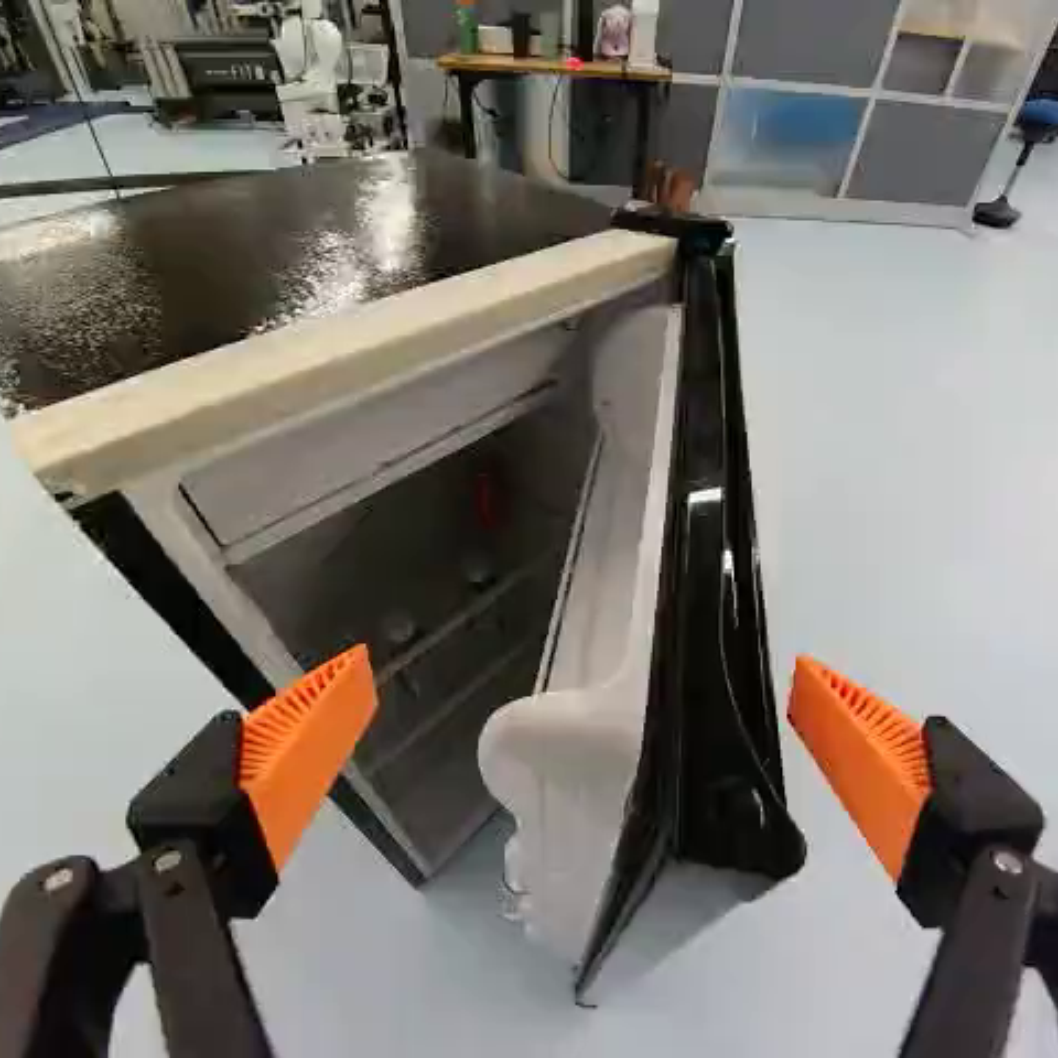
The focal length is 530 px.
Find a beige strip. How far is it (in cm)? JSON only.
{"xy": [93, 441], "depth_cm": 21.6}
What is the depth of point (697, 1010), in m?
0.691
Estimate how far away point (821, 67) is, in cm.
281.3
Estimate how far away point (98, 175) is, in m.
3.345
